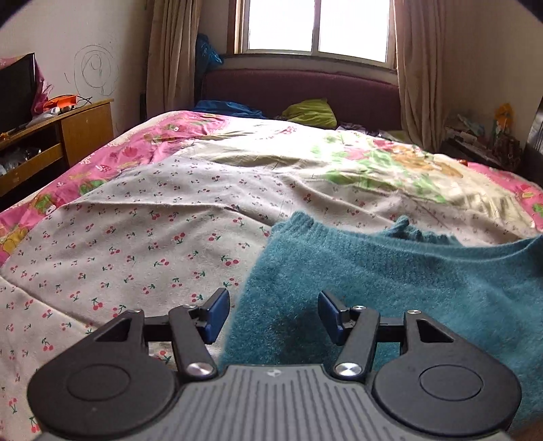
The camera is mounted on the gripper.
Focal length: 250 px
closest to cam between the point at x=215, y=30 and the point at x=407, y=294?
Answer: The point at x=407, y=294
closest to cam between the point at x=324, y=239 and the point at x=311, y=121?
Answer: The point at x=324, y=239
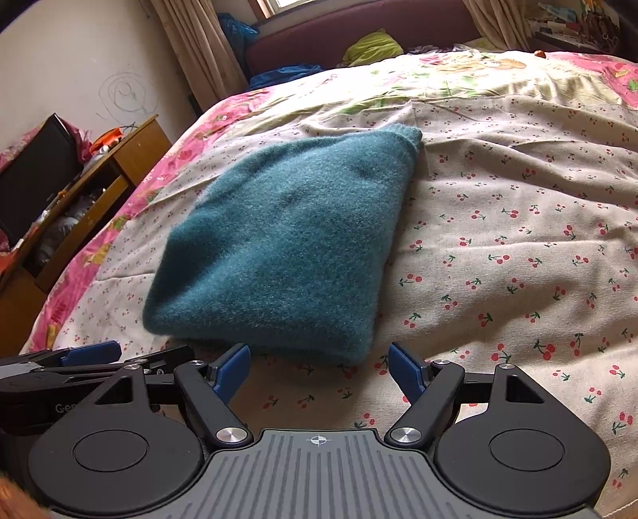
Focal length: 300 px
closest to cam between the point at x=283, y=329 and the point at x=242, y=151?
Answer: The point at x=283, y=329
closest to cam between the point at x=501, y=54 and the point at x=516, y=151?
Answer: The point at x=516, y=151
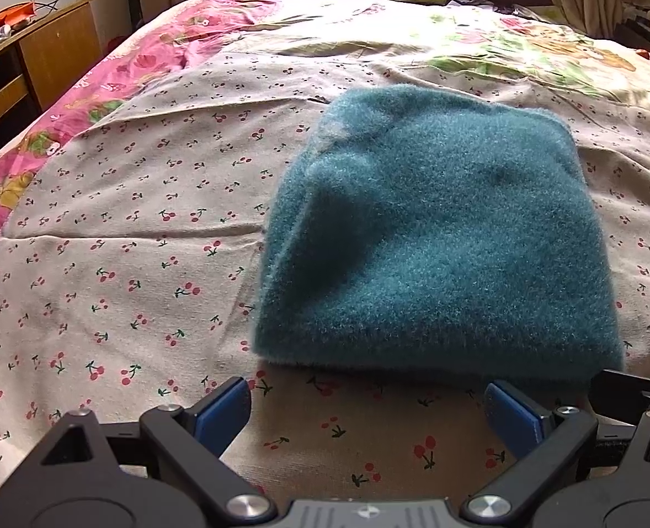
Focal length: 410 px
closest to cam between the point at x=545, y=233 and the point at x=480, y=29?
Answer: The point at x=545, y=233
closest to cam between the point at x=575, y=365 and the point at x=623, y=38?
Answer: The point at x=575, y=365
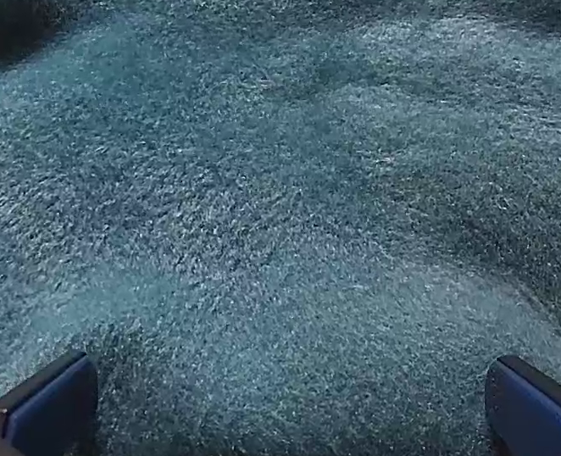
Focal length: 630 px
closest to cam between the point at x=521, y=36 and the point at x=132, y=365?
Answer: The point at x=132, y=365
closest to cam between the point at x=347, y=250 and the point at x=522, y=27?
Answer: The point at x=347, y=250
